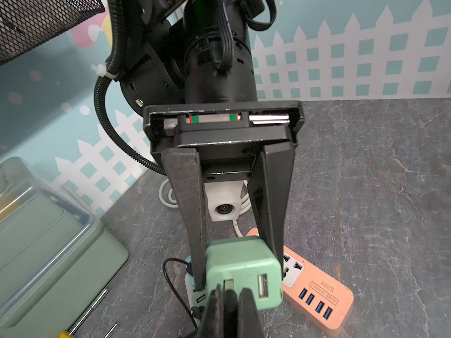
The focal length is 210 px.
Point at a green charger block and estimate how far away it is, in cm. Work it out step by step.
Position in the image: (247, 281)
Opposite edges: (206, 274), (281, 272)
Apparent span = sqrt((281 - 206)**2 + (274 - 272)**2) = 75 px
Actual span ~ 4.0 cm
Distance from the camera = focal length * actual span / apparent span = 210 * 4.0 / 75 = 11.2 cm
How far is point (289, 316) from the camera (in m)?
0.274
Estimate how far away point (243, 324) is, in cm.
7.3
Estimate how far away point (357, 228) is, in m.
0.319
